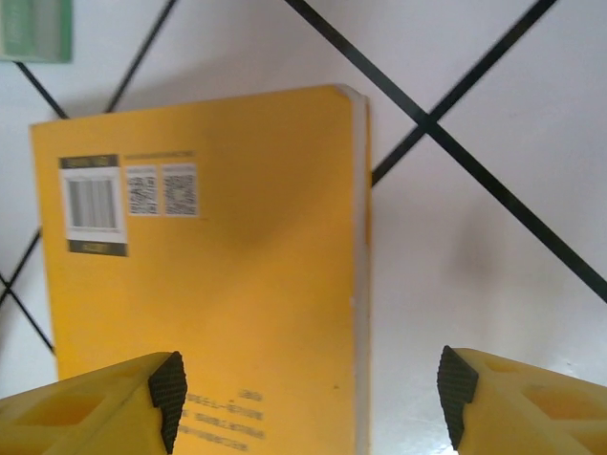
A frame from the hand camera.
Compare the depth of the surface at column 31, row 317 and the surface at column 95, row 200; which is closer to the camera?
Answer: The surface at column 95, row 200
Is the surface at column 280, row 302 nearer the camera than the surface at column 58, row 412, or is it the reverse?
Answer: The surface at column 58, row 412
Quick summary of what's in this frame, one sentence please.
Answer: A yellow-orange book with a barcode and two QR codes lies on white tiles with dark grout lines, with two yellow gripper fingers at the bottom and a pale green object in the top-left corner.
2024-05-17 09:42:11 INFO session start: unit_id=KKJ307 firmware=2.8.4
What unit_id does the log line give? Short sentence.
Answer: The unit_id in the log is KKJ307.
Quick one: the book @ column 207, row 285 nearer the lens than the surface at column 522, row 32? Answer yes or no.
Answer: No
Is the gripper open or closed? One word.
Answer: Open
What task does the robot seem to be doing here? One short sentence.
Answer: It looks like the gripper is reaching to pick up the yellow book.
